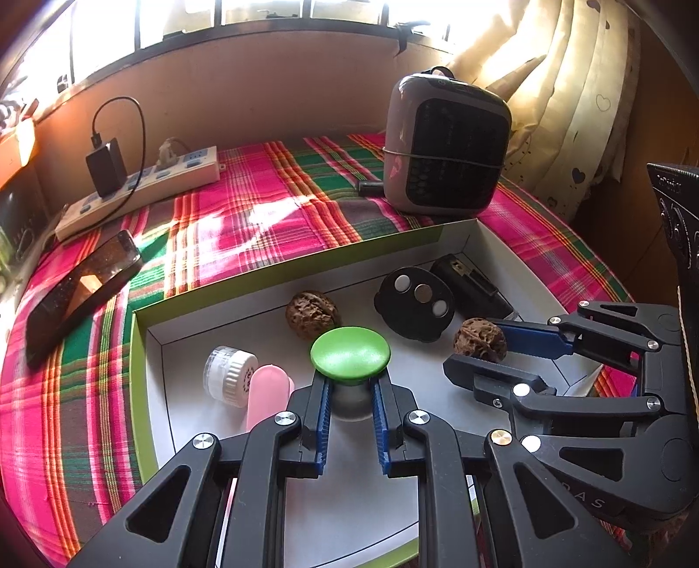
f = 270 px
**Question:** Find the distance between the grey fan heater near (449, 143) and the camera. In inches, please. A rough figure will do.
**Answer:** Estimated at 7in.

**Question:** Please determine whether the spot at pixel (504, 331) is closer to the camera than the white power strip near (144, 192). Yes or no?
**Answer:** yes

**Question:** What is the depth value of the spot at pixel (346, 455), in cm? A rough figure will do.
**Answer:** It's about 11cm away.

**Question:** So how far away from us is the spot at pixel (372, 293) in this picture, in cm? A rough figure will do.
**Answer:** It's roughly 17cm from the lens.

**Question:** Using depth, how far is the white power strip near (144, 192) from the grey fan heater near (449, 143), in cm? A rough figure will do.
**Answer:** 32cm

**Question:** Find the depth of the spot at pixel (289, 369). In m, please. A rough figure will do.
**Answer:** 0.14m from the camera.

